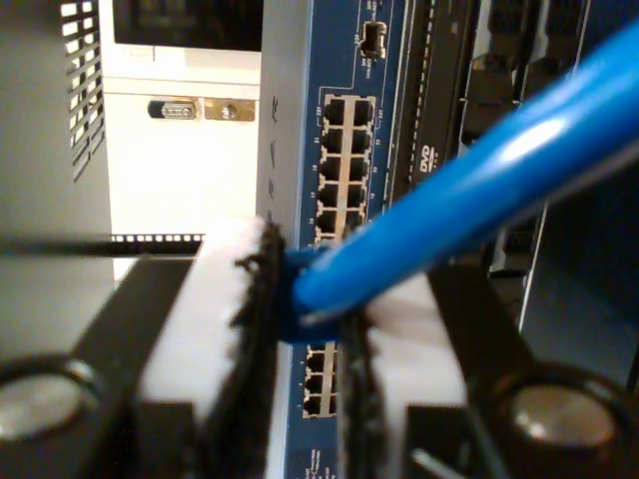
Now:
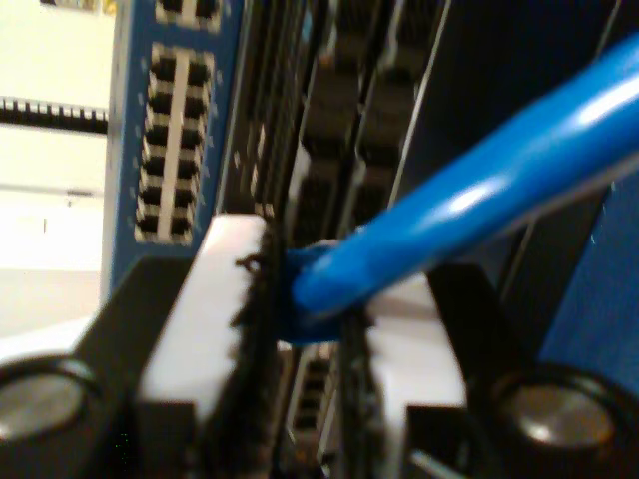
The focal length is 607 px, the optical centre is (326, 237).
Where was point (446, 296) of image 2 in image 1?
on the gripper
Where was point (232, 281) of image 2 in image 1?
moved
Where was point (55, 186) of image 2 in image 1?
hidden
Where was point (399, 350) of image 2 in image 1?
moved
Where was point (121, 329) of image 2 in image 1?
on the gripper
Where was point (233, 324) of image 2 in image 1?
on the gripper
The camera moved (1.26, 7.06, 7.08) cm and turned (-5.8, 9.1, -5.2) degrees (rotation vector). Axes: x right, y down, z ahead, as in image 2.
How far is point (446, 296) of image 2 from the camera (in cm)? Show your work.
Same point in image 1: it moves with the camera, so can't triangulate
Estimated depth ≈ 8.3 cm
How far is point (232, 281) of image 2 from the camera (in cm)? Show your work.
Same point in image 1: it moved, so can't triangulate
Estimated depth ≈ 8.3 cm
